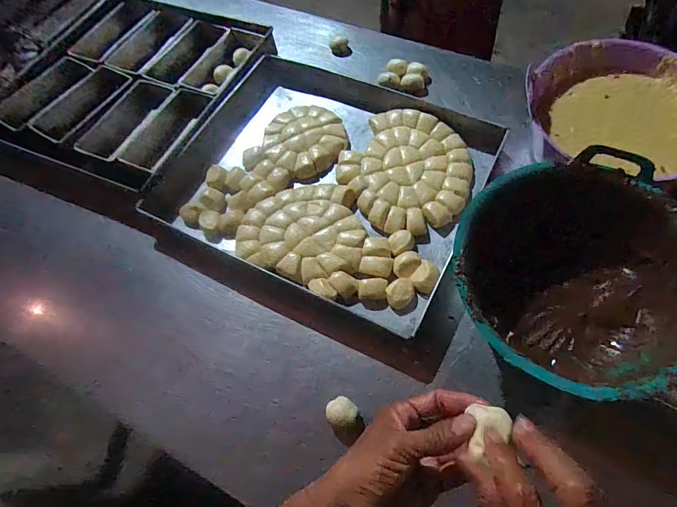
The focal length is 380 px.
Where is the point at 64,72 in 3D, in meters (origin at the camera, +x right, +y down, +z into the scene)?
(-0.571, -0.382, 0.868)

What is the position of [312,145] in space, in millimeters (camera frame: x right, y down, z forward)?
(-45, -198, 711)

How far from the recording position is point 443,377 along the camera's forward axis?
519mm

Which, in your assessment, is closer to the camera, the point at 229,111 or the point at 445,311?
the point at 445,311

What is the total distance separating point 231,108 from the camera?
782 millimetres

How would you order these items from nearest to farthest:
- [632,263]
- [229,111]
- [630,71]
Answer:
[632,263], [630,71], [229,111]

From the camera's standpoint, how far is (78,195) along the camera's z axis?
1005 millimetres

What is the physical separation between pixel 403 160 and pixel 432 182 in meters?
0.07

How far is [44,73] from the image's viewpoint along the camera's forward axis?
0.87 meters

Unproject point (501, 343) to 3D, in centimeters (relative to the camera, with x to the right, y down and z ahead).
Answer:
(18.8, 10.4, 41.9)

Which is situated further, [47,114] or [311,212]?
[47,114]

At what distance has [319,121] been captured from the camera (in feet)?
2.38

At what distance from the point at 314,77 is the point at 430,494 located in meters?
0.75

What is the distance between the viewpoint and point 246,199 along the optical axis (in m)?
0.69

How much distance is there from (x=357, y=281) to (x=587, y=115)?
1.492 feet

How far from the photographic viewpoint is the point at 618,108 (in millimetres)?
570

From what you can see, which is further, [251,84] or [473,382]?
[251,84]

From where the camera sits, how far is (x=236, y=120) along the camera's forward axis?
2.611 feet

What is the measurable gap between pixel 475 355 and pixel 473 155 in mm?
346

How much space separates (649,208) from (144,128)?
2.857 feet

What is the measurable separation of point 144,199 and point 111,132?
22.8 centimetres

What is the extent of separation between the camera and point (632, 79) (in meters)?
0.59

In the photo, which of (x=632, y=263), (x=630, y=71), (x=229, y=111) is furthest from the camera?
(x=229, y=111)
